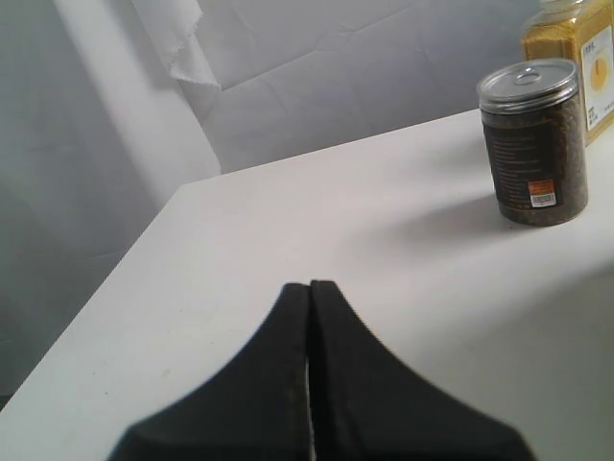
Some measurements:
<question>Length of the dark jar located at column 534, row 144 in inches?</question>
<answer>5.3 inches.</answer>
<question>What's the range from the camera to the dark jar located at column 534, row 144 in inches?</question>
<answer>14.0 inches.</answer>
